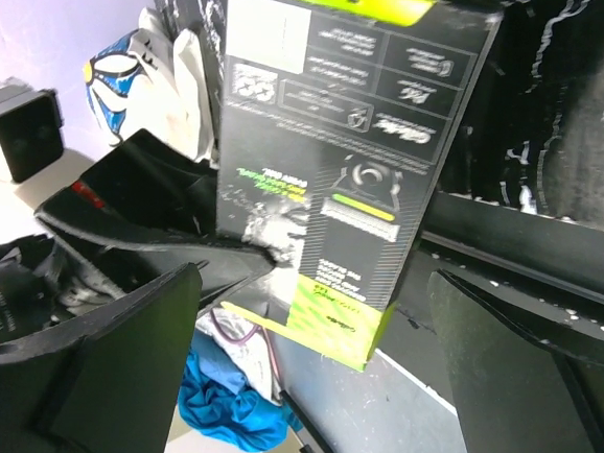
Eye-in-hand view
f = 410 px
Q: What depth does the camera see the point at (x=342, y=28) at? Report lengths in centimetres.
A: 14.0 centimeters
Q: How far away does the point at (x=26, y=249) sit from the point where this was shot? Report lengths in centimetres.
A: 32.3 centimeters
Q: Depth of the point at (x=242, y=382) from the viewer? Report lengths in centimetres.
A: 80.8 centimeters
Q: I want to know how far the point at (x=121, y=117) is from the camera. Report lengths in centimetres.
A: 60.5 centimeters
Q: Camera distance of the point at (x=315, y=194)? Report lengths in centimetres.
A: 18.1 centimeters
